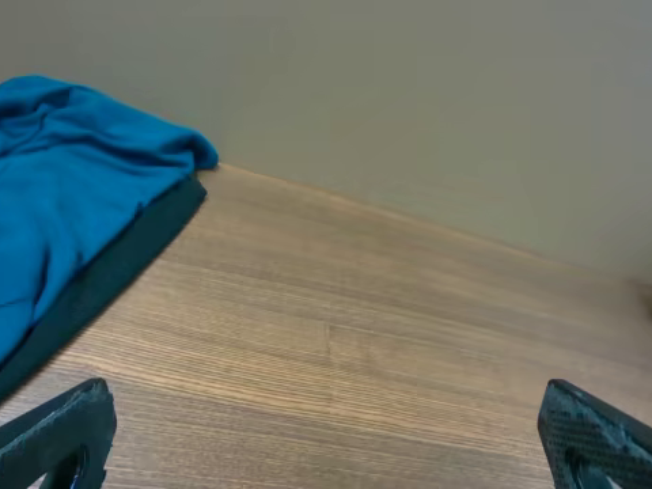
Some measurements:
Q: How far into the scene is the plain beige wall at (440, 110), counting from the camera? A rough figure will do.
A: 0.56 m
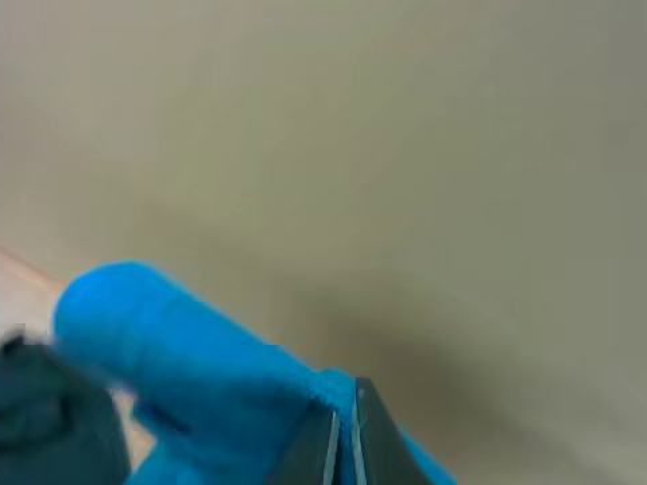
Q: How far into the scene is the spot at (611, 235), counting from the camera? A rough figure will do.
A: 0.28 m
